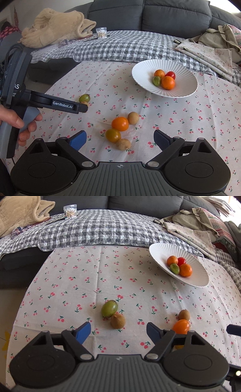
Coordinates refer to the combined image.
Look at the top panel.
I'm wondering how far the white ribbed bowl at (x=185, y=89) is from the spot at (x=126, y=104). Just about 182 mm.
Find the depth of the white ribbed bowl at (x=185, y=89). The white ribbed bowl at (x=185, y=89) sits about 291 mm away.
is the spot at (x=99, y=123) behind the red tomato at (x=170, y=75) depth-wise
True or false? false
Determine whether the spot at (x=111, y=56) is positioned at a distance of less than 300 mm from the camera. True or false? false
